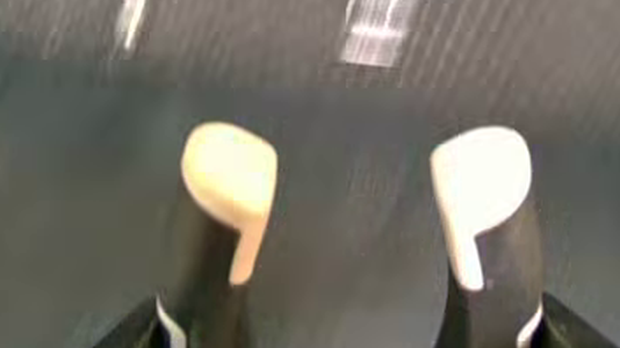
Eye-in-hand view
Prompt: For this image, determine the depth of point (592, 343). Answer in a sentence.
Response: Point (592, 343) sits about 7.6cm away.

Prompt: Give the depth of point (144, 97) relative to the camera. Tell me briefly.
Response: Close to 44.3cm.

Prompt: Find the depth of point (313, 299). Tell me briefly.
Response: Estimated at 40.0cm.

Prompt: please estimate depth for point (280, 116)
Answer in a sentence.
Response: It's 44.6cm away.

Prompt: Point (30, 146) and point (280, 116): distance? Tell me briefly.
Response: About 18.3cm.

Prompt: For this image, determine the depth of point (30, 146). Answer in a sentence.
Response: Its depth is about 42.2cm.

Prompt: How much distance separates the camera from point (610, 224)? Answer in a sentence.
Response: The depth is 43.5cm.

